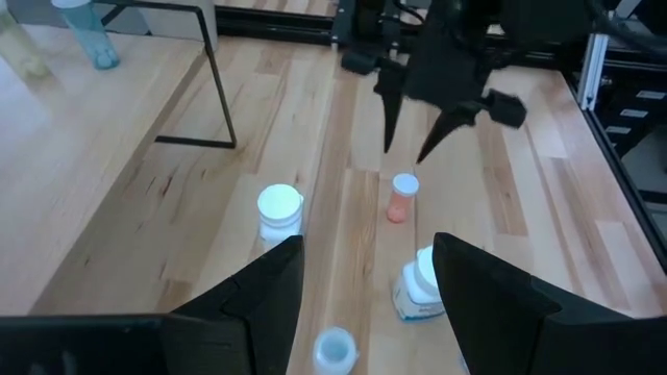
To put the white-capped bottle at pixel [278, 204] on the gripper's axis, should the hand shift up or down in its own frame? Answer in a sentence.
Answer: In gripper coordinates, the vertical direction toward the white-capped bottle at pixel [278, 204] is down.
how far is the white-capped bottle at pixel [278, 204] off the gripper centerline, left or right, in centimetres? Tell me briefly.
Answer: Something like 6.2 centimeters left.
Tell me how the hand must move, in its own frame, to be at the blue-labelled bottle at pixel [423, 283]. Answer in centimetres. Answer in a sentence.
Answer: In the gripper's own frame, the offset from the fingertips to the blue-labelled bottle at pixel [423, 283] is 5.8 centimeters right, 10.5 centimeters down and 13.0 centimeters forward.
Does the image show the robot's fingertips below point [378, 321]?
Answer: No.
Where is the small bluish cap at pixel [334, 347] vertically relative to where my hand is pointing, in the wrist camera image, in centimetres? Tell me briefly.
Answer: A correction of 13.9 centimeters down.
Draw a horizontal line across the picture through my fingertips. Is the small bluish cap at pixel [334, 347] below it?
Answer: Yes.
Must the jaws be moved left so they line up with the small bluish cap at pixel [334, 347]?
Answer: yes
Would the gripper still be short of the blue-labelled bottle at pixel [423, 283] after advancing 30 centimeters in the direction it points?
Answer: no
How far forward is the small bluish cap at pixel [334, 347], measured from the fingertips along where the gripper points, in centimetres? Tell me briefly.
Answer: Approx. 9.9 centimeters.
